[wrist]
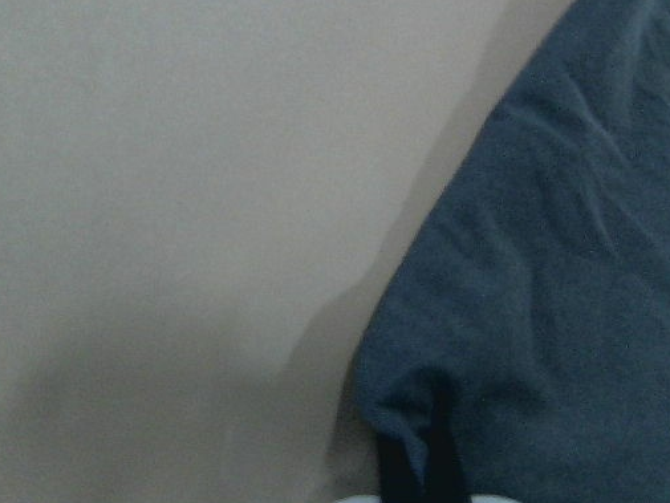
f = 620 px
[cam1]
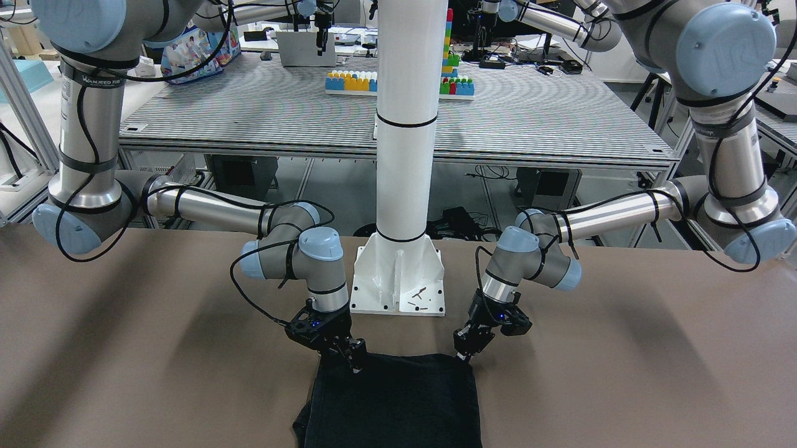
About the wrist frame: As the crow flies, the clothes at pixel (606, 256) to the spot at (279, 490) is 12.4 cm.
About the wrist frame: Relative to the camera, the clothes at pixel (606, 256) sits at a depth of 19.7 cm.
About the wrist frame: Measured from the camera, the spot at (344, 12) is 17.0 cm away.
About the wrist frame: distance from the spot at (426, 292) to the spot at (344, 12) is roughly 8.1 cm
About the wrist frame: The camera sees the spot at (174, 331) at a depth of 15.3 cm.
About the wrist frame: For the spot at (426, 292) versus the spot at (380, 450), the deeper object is the spot at (426, 292).
